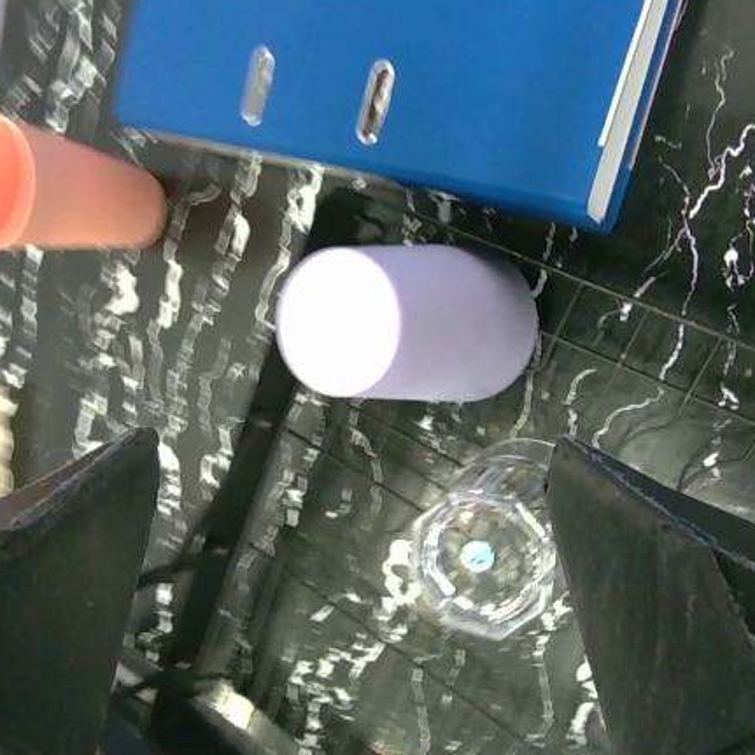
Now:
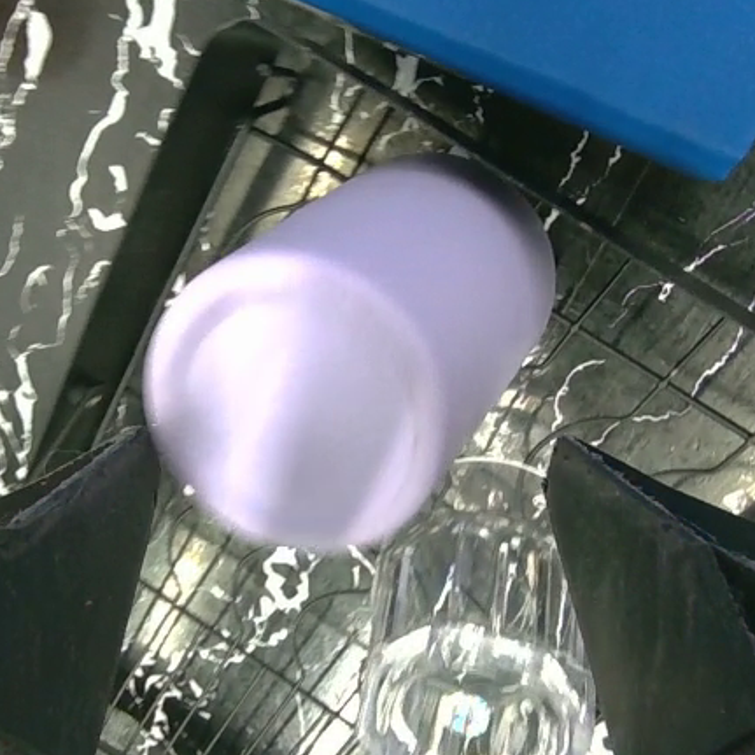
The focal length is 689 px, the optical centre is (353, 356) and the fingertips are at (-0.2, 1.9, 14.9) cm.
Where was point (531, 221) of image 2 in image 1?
[512, 272]
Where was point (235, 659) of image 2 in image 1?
[371, 659]
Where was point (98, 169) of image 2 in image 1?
[274, 299]
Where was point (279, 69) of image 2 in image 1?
[368, 218]
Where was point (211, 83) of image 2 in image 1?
[324, 227]
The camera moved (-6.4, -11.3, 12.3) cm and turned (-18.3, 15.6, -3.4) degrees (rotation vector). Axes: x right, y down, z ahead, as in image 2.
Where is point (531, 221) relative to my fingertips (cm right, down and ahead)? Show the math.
In image 1: (512, 272)
Lens distortion: small
With the camera's turn undone = (512, 272) rotated by (18.3, -15.6, 3.4) degrees = (338, 41)
Parallax in x = 338 - 531 = -193 px
Pixels from centre = 338 - 353 = -15 px
Depth = (focal length · move right - pixels from centre · move ahead) / parallax = (689 · (-6.4) - (-15) · 12.3) / (-193) = (-4409.6 - (-184.5)) / (-193) = -4225.1 / (-193) = 21.9 cm
Right of the camera = (x - centre x) · depth / focal length = (531 - 353) · 21.9 / 689 = 5.7 cm
Down from the camera = (y - centre y) · depth / focal length = (221 - 356) · 21.9 / 689 = -4.3 cm
Offset = (right, down, depth) - fingertips = (5.7, -4.3, 21.9) - (-0.2, 1.9, 14.9) = (5.9, -6.2, 7.0) cm
If I closed now, would that point be between the fingertips? no
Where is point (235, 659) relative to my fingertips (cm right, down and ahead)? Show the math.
In image 1: (371, 659)
Lens distortion: small
With the camera's turn undone = (371, 659) rotated by (18.3, -15.6, 3.4) degrees = (174, 421)
Parallax in y = 421 - 659 = -238 px
Pixels from centre = 421 - 356 = 65 px
Depth = (focal length · move down - pixels from centre · move ahead) / parallax = (689 · (-11.3) - 65 · 12.3) / (-238) = (-7785.7 - 799.5) / (-238) = -8585.2 / (-238) = 36.1 cm
Right of the camera = (x - centre x) · depth / focal length = (235 - 353) · 36.1 / 689 = -6.2 cm
Down from the camera = (y - centre y) · depth / focal length = (659 - 356) · 36.1 / 689 = 15.9 cm
Offset = (right, down, depth) - fingertips = (-6.2, 15.9, 36.1) - (-0.2, 1.9, 14.9) = (-6.0, 14.0, 21.2) cm
If I closed now, would that point be between the fingertips? no
